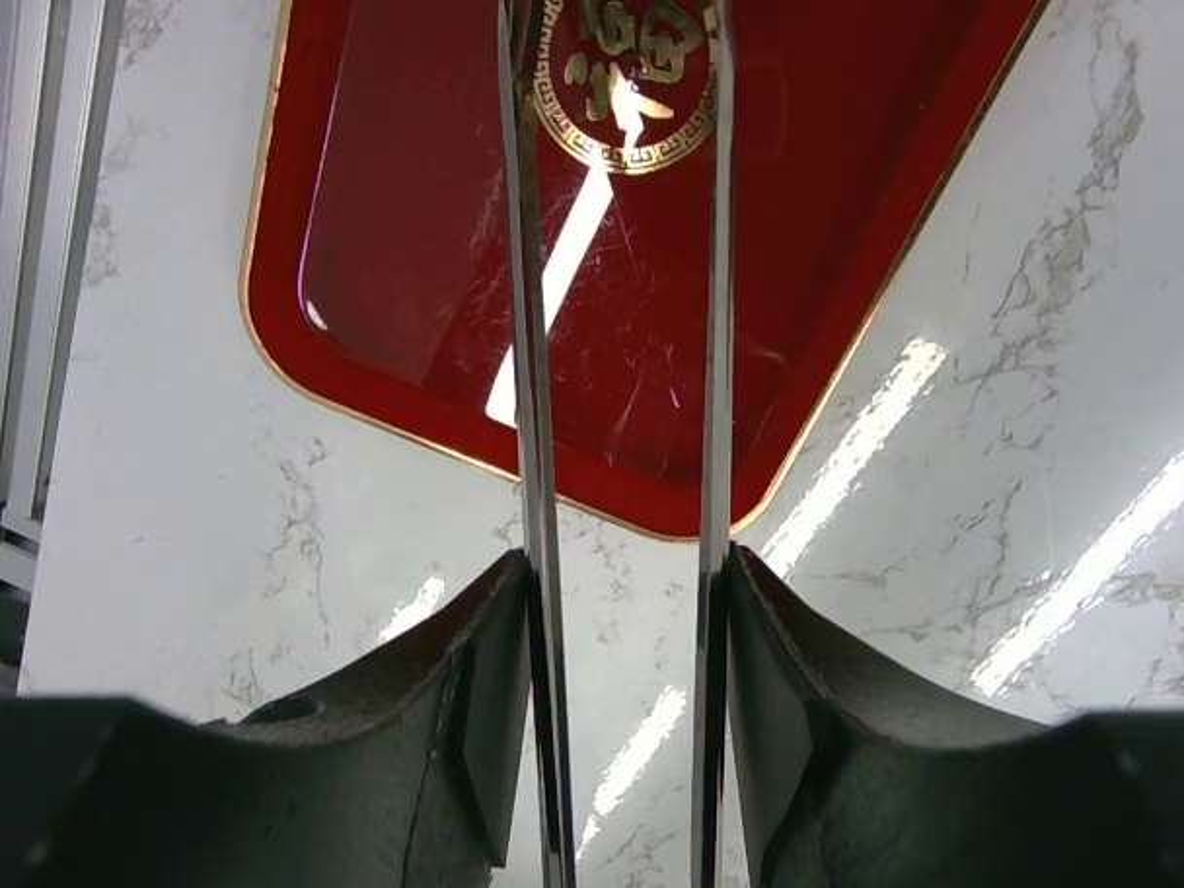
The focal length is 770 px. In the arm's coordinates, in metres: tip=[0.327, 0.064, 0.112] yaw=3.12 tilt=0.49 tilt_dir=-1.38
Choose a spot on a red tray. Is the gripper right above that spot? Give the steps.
Red tray: pixel (378, 287)
Spot straight below the gripper: (664, 407)
Offset right in the image ≈ -0.088 m
Offset up in the image ≈ 0.036 m
Image right, in the arm's axes = (cos(yaw), sin(yaw)) = (cos(3.12), sin(3.12)) = (-1.000, 0.022)
Image up, in the arm's axes = (-sin(yaw), cos(yaw)) = (-0.022, -1.000)
Move = offset right × image right + offset up × image up = -0.088 × (-1.000, 0.022) + 0.036 × (-0.022, -1.000) = (0.087, -0.038) m
New position = tip + move = (0.327, 0.064) + (0.087, -0.038) = (0.414, 0.026) m
Length of the move = √(0.087² + (-0.038)²) = 0.095 m
Lined up (within 0.02 m)? 0.095 ≥ 0.02, so no
